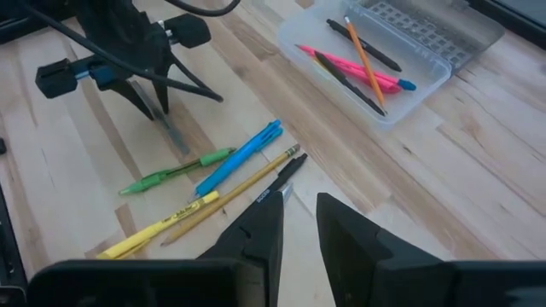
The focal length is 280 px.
My fingers vs the green pen near (152, 180): how far apart, left to right in centimeters?
left 15.1cm
Compute the depth of the green pen near (152, 180) in camera coordinates. I need it in centimeters.
32.1cm
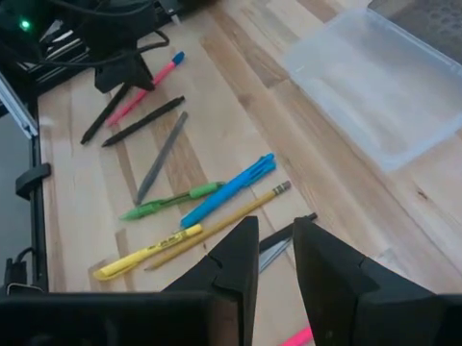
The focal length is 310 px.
My fingers vs the blue pen near (248, 177): how far apart, left to right in centimeters?
left 0.7cm
Compute the depth of the blue pen near (248, 177) in camera coordinates. I need it in centimeters.
36.7cm
